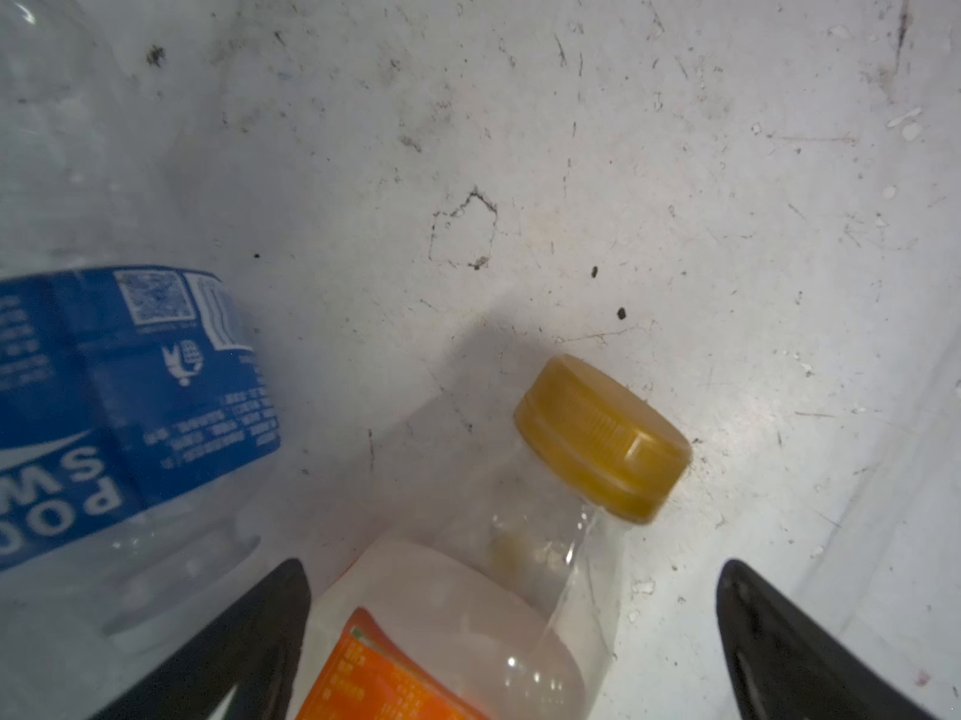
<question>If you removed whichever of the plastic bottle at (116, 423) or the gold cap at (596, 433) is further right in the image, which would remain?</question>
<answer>The plastic bottle</answer>
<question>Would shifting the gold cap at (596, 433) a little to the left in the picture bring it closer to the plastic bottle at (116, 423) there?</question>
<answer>Yes</answer>
